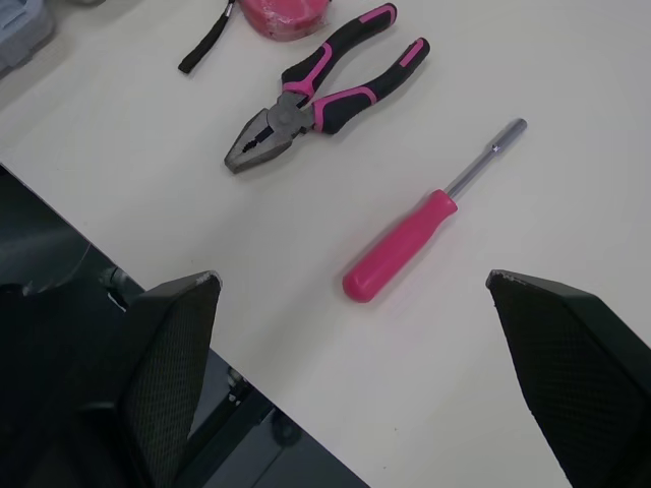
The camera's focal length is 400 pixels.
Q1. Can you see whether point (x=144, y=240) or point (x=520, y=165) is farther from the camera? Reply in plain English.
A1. Point (x=520, y=165) is deeper.

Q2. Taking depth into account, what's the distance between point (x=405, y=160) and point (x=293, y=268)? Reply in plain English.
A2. Somewhere around 3.9 inches.

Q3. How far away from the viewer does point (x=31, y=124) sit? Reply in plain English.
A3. Point (x=31, y=124) sits about 8.7 inches away.

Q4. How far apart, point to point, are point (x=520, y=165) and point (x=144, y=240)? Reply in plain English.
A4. ~9.5 inches

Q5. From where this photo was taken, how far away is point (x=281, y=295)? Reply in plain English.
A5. Depth: 9.1 inches.

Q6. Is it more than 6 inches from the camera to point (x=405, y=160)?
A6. Yes.

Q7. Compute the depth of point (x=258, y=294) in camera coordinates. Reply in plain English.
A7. About 9.0 inches from the camera.

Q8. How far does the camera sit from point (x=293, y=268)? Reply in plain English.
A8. About 9.2 inches.

